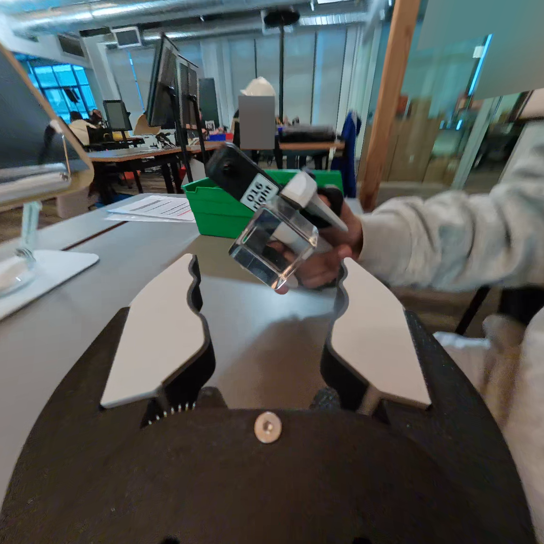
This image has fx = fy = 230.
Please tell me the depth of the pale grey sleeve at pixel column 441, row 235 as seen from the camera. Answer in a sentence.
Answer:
The pale grey sleeve at pixel column 441, row 235 is at a depth of 27.9 centimetres.
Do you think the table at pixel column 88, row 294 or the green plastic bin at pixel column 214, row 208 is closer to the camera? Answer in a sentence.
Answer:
Measured from the camera, the closer of the table at pixel column 88, row 294 and the green plastic bin at pixel column 214, row 208 is the table.
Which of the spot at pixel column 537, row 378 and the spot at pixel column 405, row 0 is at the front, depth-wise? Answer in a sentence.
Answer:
Between the spot at pixel column 405, row 0 and the spot at pixel column 537, row 378, the nearer to the camera turns out to be the spot at pixel column 537, row 378.
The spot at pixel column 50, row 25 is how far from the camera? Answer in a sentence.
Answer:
The camera sees the spot at pixel column 50, row 25 at a depth of 443.9 centimetres.
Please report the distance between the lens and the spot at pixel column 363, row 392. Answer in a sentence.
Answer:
The range from the camera to the spot at pixel column 363, row 392 is 6.4 centimetres.
